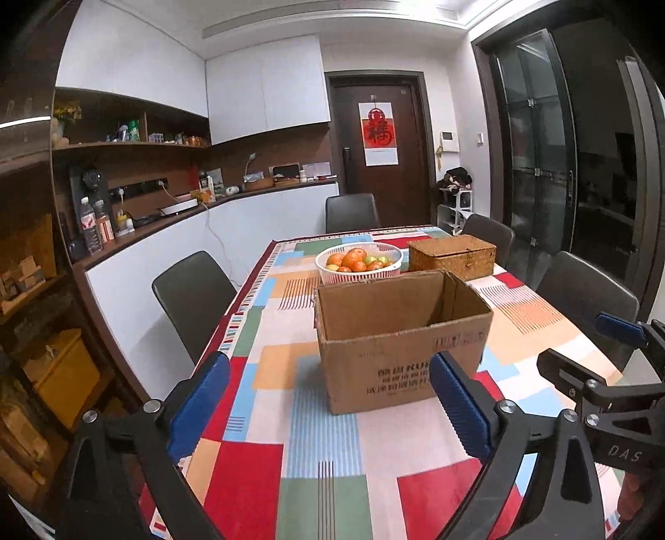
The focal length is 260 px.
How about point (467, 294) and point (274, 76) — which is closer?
point (467, 294)

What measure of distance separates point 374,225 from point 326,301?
147.7cm

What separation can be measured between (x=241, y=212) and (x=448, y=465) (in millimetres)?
2178

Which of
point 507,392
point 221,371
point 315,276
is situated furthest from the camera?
point 315,276

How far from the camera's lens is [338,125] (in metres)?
2.16

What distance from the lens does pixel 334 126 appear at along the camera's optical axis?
2.05 metres

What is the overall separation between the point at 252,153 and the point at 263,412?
2.29 meters

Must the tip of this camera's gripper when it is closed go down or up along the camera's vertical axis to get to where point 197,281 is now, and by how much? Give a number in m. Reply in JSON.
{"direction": "up", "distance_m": 0.042}

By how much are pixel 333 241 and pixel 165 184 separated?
145.0 cm

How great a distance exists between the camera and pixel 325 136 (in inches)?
80.01

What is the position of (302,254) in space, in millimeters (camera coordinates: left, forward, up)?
(113, 1062, 118)

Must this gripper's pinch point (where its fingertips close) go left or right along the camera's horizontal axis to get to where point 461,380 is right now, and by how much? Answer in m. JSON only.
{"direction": "right", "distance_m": 0.051}

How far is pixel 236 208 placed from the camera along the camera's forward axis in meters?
2.02

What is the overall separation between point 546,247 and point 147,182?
279.3 cm

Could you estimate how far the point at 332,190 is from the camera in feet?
6.54

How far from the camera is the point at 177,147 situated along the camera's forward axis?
57.20 inches

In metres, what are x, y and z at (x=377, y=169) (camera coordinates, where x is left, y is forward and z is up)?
(-0.472, 2.345, 1.128)

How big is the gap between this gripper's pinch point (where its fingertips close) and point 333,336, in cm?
32.8

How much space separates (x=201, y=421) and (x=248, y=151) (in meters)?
2.45

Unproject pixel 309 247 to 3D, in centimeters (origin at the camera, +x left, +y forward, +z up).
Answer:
(9.3, 113.7, 15.9)

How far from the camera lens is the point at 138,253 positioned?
863 millimetres

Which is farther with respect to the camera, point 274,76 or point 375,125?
point 375,125

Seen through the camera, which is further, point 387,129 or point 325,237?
point 387,129

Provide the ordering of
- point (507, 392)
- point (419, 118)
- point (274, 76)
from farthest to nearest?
point (419, 118) > point (274, 76) > point (507, 392)

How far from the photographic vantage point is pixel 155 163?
1.42 meters

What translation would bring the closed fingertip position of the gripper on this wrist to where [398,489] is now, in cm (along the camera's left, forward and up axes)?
(-8.3, 9.4, -21.6)

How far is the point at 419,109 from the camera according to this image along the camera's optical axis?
2.00m
